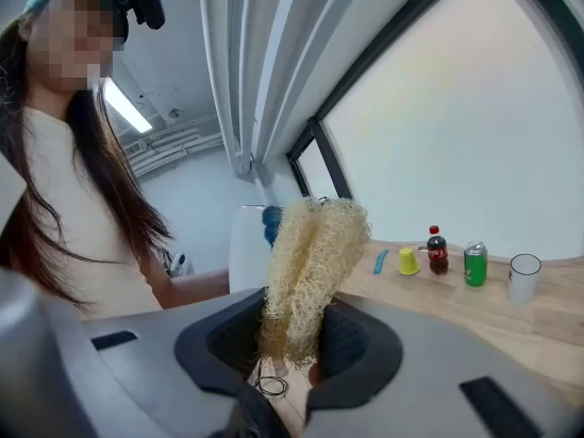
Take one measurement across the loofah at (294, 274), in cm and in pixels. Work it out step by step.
Actual size ~ 4.2 cm
Endpoints: (268, 267), (338, 287)
Size in the image = sqrt((338 - 268)**2 + (287 - 267)**2) = 73 px
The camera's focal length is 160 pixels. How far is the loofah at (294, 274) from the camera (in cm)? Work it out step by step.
Depth = focal length * actual size / size in the image = 160 * 4.2 / 73 = 9.2 cm
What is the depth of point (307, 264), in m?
0.087
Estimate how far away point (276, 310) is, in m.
0.083
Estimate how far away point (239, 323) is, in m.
0.068
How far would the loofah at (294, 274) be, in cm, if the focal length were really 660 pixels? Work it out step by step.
Depth = focal length * actual size / size in the image = 660 * 4.2 / 73 = 38.0 cm
